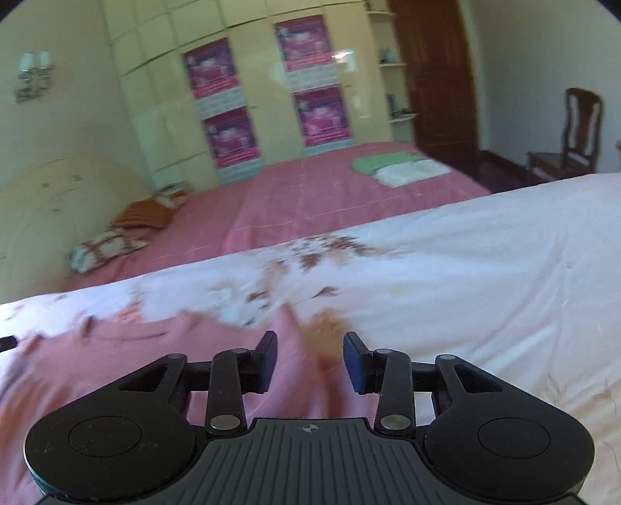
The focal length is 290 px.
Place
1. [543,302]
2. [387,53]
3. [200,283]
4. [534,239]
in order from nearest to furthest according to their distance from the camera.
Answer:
[543,302] < [534,239] < [200,283] < [387,53]

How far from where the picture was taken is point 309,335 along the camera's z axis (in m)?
0.218

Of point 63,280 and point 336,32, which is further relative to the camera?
point 336,32

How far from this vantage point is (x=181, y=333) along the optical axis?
0.805 feet

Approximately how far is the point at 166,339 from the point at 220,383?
204 millimetres

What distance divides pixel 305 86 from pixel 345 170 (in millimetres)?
1076

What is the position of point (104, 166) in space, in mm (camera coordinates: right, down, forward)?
(-1356, -678, 1464)

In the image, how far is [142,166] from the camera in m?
1.965

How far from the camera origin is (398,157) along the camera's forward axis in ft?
4.157

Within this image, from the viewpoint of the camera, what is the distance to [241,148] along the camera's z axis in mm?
2074

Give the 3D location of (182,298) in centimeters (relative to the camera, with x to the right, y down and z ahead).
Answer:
(-14.1, 3.1, 29.6)

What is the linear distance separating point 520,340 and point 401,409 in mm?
158

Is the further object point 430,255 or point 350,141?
point 350,141

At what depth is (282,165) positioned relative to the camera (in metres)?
1.640

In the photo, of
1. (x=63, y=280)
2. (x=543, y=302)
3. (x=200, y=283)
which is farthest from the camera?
(x=63, y=280)

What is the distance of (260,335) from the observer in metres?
0.227

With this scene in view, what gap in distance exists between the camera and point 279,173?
4.972 ft

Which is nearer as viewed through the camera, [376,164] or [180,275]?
[180,275]

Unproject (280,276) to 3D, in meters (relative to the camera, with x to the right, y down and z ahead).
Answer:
(-0.031, 0.006, 0.287)

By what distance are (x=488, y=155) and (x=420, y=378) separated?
3.285 m

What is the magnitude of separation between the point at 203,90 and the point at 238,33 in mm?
522

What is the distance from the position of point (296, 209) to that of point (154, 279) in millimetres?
744

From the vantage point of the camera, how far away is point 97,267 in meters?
1.048
